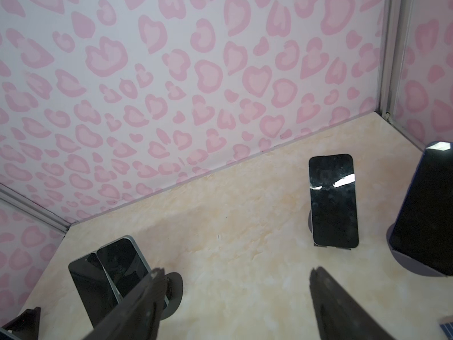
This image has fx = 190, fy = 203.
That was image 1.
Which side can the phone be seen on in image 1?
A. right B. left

A.

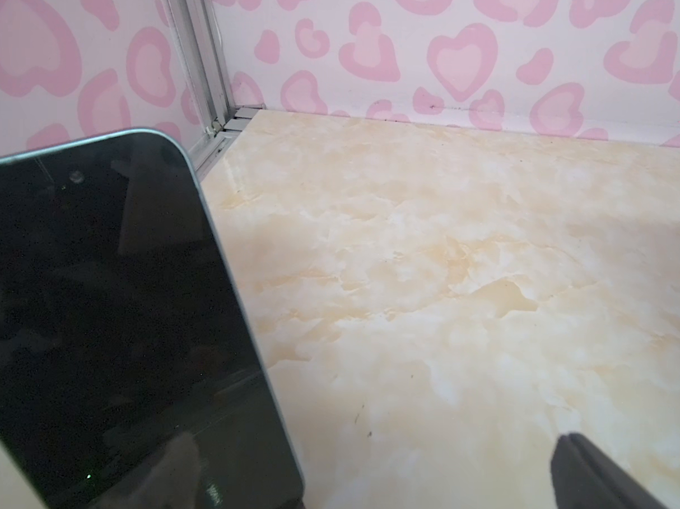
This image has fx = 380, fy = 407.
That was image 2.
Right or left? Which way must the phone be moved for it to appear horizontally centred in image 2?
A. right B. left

A.

